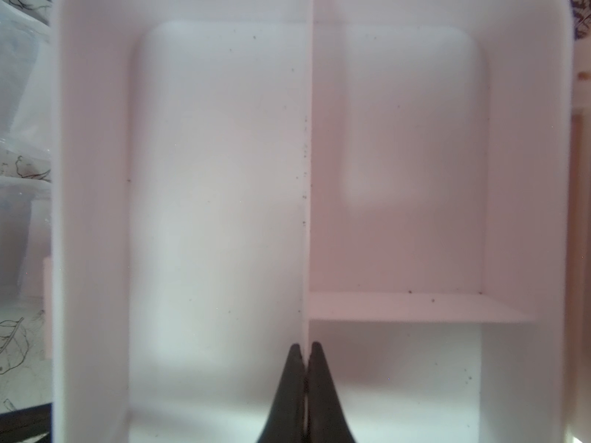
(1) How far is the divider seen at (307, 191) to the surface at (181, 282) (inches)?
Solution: Around 2.4 in.
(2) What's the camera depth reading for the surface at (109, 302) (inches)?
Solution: Around 3.7 in.
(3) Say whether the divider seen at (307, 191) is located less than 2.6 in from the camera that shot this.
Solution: No.
